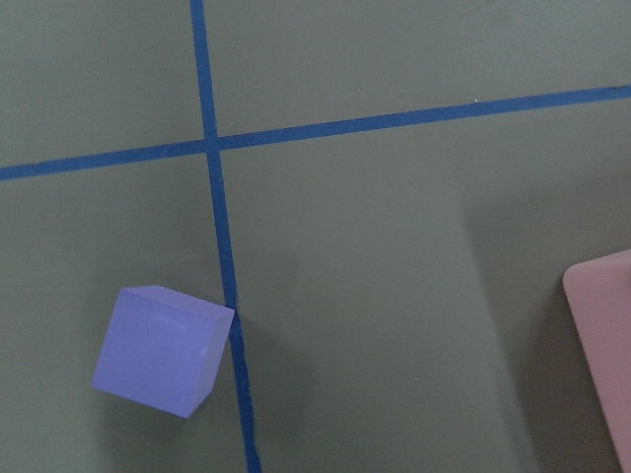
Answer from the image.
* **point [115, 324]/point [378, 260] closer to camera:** point [115, 324]
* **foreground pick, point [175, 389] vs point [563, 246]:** point [175, 389]
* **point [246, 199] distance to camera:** 33.8 centimeters
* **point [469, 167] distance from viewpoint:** 33.6 centimeters
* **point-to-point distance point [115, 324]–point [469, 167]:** 25.9 centimeters
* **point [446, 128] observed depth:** 33.8 centimeters
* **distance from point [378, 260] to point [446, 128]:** 11.0 centimeters
